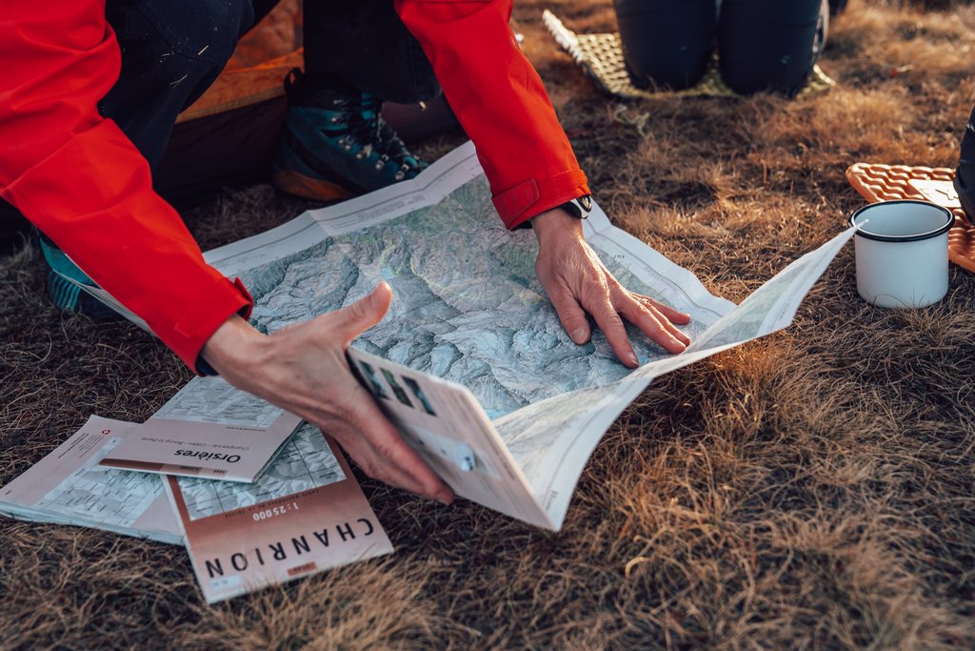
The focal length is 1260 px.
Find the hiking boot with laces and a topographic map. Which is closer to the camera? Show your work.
Hiking boot with laces: pixel (338, 146), depth ≈ 143.0 cm
Topographic map: pixel (451, 301), depth ≈ 120.3 cm
Compare the depths: 120.3 < 143.0
Closer: topographic map
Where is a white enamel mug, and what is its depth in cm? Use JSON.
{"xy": [902, 253], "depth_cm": 111.8}
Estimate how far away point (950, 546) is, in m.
0.93
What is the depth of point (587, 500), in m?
0.99
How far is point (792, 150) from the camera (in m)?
1.51
